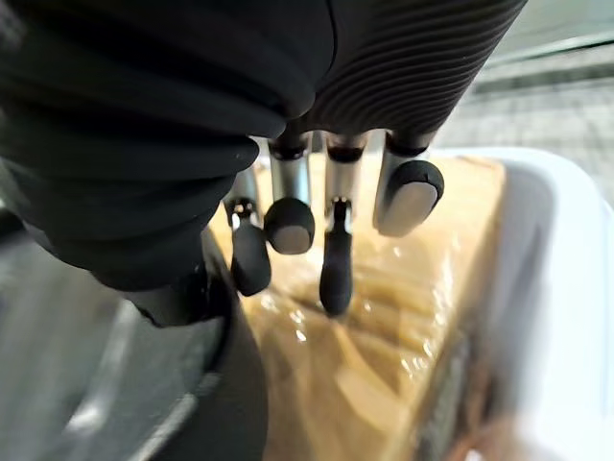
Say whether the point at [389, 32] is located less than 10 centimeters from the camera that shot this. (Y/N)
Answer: Y.
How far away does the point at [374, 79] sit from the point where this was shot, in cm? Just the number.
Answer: 6.9
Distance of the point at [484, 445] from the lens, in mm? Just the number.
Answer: 109
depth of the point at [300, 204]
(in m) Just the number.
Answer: 0.113
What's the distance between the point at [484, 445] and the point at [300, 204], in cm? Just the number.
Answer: 11.4
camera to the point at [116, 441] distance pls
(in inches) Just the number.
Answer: 4.9
